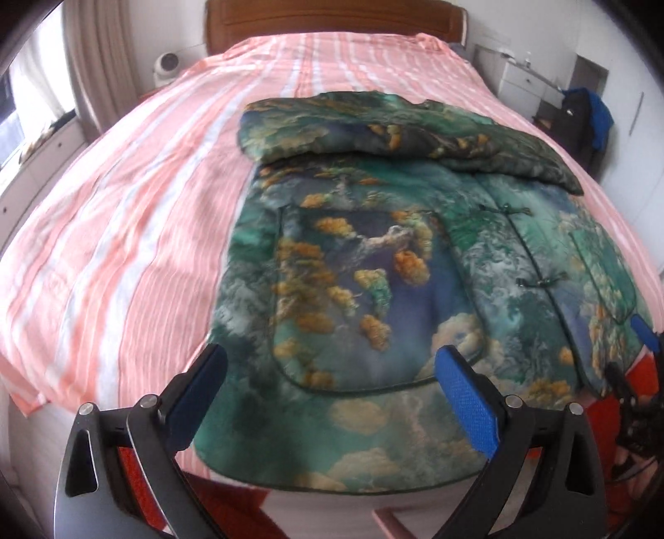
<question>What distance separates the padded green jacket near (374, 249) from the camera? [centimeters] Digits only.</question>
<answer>18.1</answer>
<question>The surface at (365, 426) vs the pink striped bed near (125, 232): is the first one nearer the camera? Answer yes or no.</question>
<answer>yes</answer>
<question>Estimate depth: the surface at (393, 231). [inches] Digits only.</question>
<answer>7.4</answer>
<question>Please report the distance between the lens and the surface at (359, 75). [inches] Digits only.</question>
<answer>26.6</answer>
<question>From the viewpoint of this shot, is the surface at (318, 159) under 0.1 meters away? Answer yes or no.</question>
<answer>no</answer>
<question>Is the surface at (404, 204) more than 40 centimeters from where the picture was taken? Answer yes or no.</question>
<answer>no</answer>
